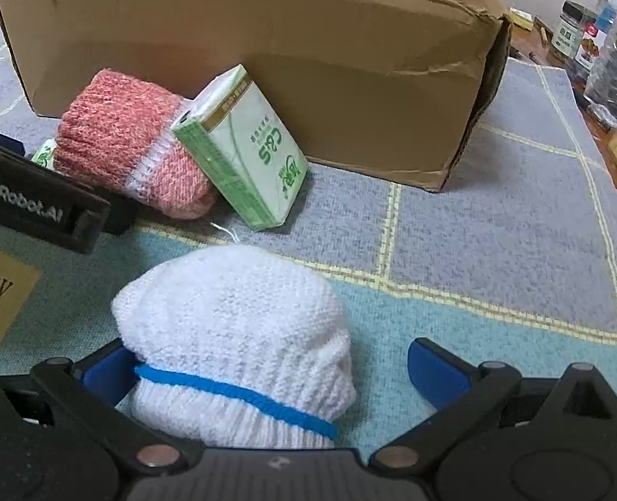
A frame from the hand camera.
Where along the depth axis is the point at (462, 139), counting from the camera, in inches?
7.4 in, roughly.
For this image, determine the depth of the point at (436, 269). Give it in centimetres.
Somewhere near 18.2 cm.
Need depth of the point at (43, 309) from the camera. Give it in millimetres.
It's about 151 mm away.
